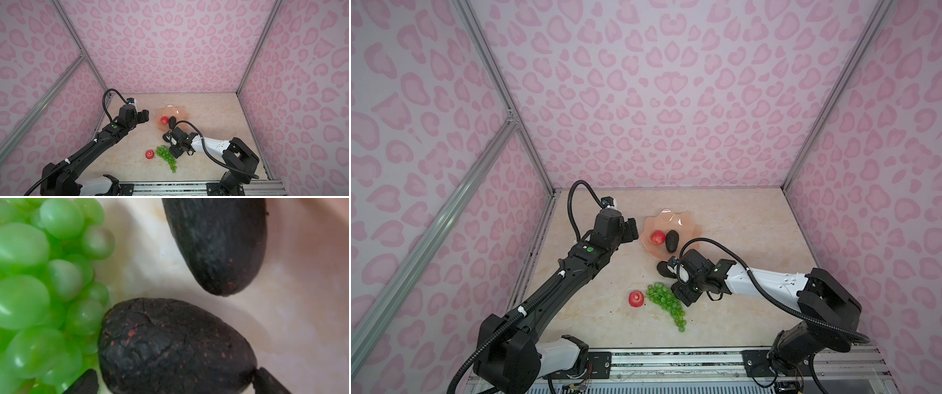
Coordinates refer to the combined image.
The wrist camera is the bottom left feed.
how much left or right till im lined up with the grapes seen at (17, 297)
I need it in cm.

5.6 centimeters to the left, approximately.

